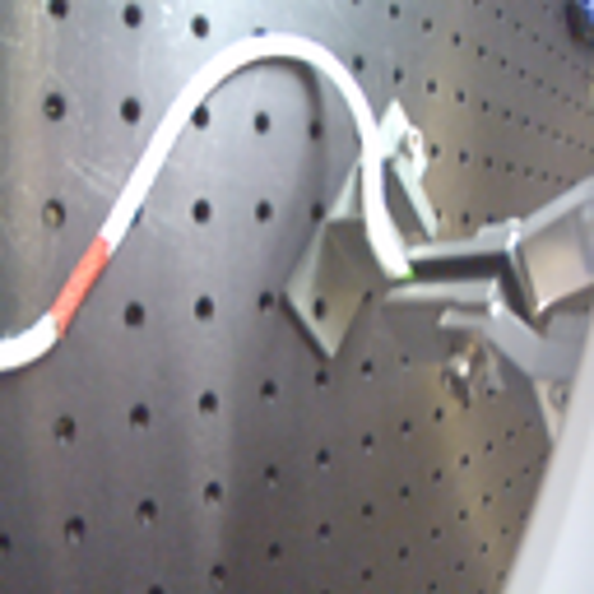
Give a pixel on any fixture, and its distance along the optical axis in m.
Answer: 350,243, 0.182 m
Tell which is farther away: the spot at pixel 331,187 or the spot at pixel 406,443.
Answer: spot at pixel 406,443
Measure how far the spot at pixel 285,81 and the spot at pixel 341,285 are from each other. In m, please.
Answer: 0.063
